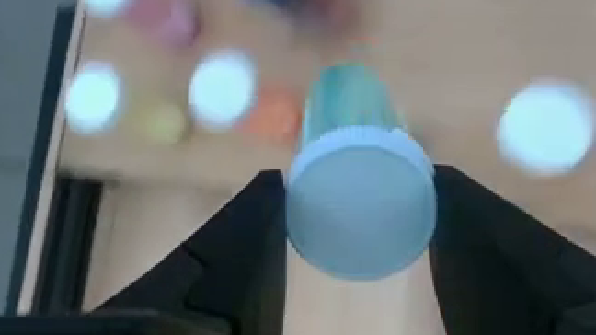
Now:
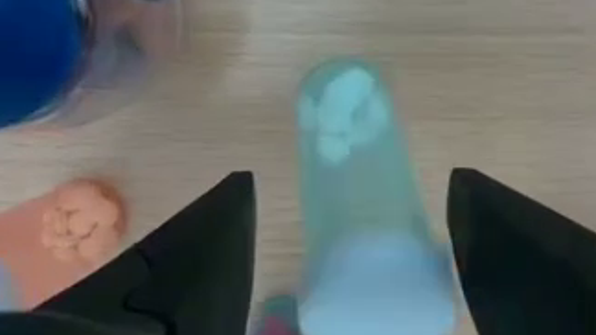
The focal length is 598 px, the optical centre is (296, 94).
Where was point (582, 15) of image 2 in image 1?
[588, 15]
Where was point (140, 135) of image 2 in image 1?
[319, 74]
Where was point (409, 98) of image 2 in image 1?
[479, 59]
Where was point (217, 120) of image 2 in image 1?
[365, 68]
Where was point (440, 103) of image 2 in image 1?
[498, 63]
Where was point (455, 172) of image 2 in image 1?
on the gripper
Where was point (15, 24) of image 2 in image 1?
out of view
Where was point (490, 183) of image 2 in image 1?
on the gripper
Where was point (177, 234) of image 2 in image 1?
on the gripper
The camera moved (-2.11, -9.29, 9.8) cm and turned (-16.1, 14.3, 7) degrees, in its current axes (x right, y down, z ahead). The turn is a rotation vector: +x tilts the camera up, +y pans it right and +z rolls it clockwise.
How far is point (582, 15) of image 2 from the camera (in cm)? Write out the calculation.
In image 1: (588, 15)
Lens distortion: small
Without the rotation = (588, 15) rotated by (16.1, -14.3, -7) degrees = (414, -180)
Shift in y = -180 − 15 = -195 px
Pixels from centre = -180 − 94 = -274 px
Depth = (focal length × move down − pixels from centre × move ahead) / shift = (598 × (-9.29) − (-274) × 9.8) / (-195) = (-5555.42 − (-2685.2)) / (-195) = -2870.22 / (-195) = 14.7 cm
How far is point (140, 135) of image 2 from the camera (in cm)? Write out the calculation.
In image 1: (319, 74)
Lens distortion: small
Without the rotation = (319, 74) rotated by (16.1, -14.3, -7) degrees = (151, -97)
Shift in y = -97 − 135 = -232 px
Pixels from centre = -97 − 94 = -191 px
Depth = (focal length × move down − pixels from centre × move ahead) / shift = (598 × (-9.29) − (-191) × 9.8) / (-232) = (-5555.42 − (-1871.8)) / (-232) = -3683.62 / (-232) = 15.9 cm
